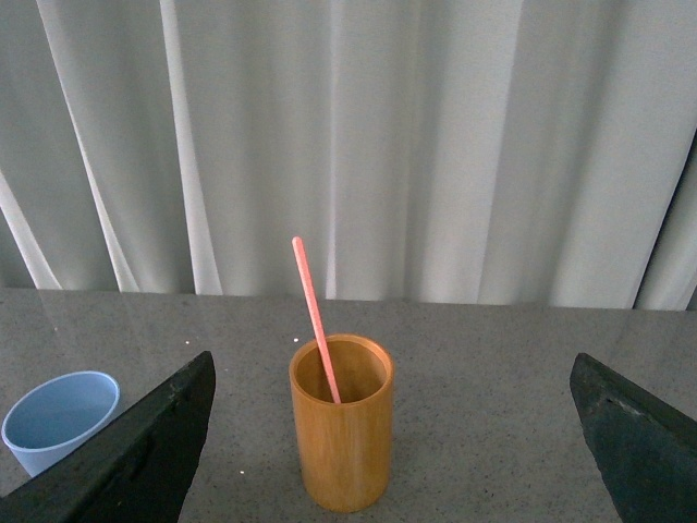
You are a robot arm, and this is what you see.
### Required end-effector translation to the blue cup located at [61, 420] (cm)?
Left by 25.7cm, down by 23.0cm and forward by 17.8cm.

### How far to the side of the end effector does the chopstick located at [316, 318] lie (cm)?
Left by 3.6cm.

### Need the left-right offset of the holder located at [341, 424] wrt the fingertips. In cm, please.
Left by 1.4cm.

### Vertical misalignment, gripper frame, to the holder located at [341, 424]: how much and which way (cm)?
Down by 18.6cm.

### How far does the TCP still need to travel forward to reach the level of the holder located at [341, 424] (cm)?
About 13.9cm.

### How far must the end effector move forward until its tips are level with the chopstick located at [316, 318] (cm)?
About 21.4cm.

